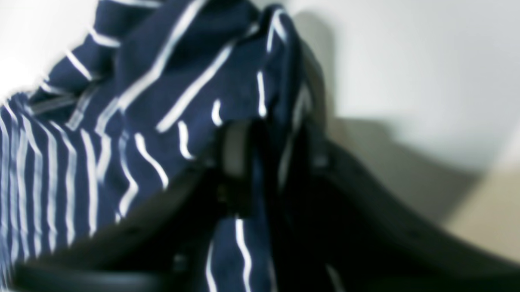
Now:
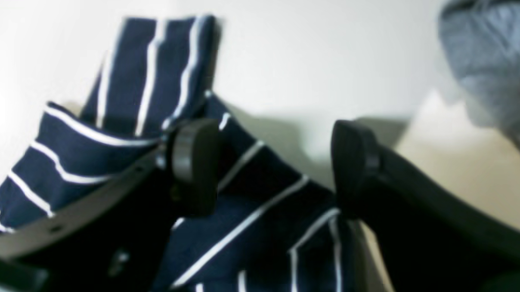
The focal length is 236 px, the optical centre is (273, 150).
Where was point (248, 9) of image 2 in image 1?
out of view
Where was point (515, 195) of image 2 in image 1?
out of view
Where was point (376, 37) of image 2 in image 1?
out of view
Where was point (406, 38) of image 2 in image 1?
out of view
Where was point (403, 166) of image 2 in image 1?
on the gripper
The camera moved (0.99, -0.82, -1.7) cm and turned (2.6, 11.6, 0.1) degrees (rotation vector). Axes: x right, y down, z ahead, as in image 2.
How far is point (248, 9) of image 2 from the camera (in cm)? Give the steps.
In image 1: out of view, so can't triangulate
Estimated depth ≈ 13.3 cm
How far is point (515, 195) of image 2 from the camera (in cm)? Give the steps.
In image 1: out of view, so can't triangulate
Estimated depth ≈ 10.7 cm
